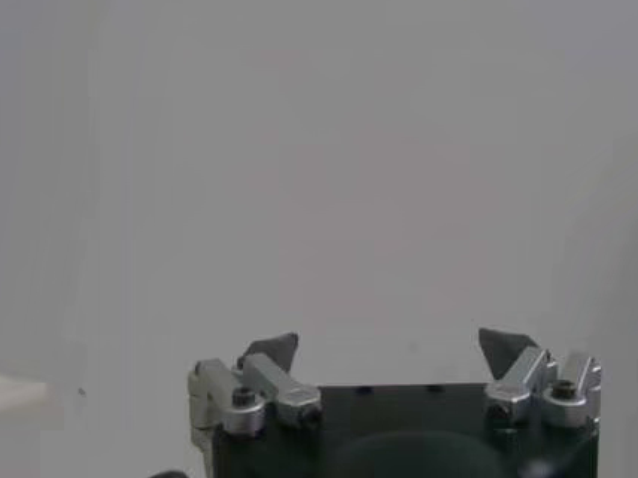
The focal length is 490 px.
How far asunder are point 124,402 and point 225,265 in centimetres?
16.5

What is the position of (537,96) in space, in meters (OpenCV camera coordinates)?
(0.239, -0.157, 0.511)

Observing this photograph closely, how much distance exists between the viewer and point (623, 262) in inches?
19.56

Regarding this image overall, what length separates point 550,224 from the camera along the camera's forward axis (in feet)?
1.65

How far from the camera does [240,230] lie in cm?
51.8

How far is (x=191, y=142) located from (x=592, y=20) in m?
0.46

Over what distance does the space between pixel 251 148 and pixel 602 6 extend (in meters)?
0.42

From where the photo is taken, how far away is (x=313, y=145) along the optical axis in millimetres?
518

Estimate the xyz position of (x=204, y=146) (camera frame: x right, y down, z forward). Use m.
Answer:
(-0.117, -0.097, 0.529)

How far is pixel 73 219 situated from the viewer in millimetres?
539

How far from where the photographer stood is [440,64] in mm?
515

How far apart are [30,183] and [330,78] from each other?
0.33 meters

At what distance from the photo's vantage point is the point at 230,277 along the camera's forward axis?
0.51 metres

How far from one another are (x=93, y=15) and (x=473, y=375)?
0.56 m

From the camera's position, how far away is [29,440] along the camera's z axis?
0.51 meters

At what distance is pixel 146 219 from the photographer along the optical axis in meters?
0.53

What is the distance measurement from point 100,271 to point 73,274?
28 millimetres

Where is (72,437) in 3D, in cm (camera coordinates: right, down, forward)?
(-23.8, 19.3, 50.7)
